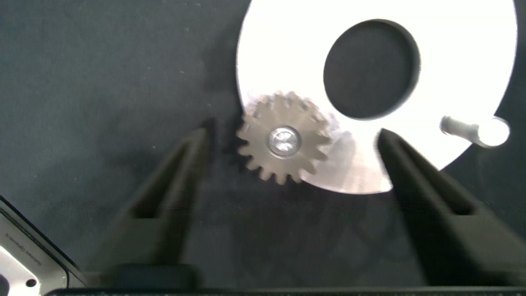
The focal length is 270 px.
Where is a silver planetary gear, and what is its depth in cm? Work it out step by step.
Pixel: (282, 131)
Endpoints: (261, 169), (309, 102)
Apparent size = sqrt((309 - 261)^2 + (169 - 102)^2) = 82 px
Real size ≈ 3.8 cm
Depth = focal length * real size / apparent size = 270 * 3.8 / 82 = 12.5 cm
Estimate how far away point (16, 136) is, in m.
0.162
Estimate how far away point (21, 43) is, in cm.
14.6
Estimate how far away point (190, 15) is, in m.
0.137
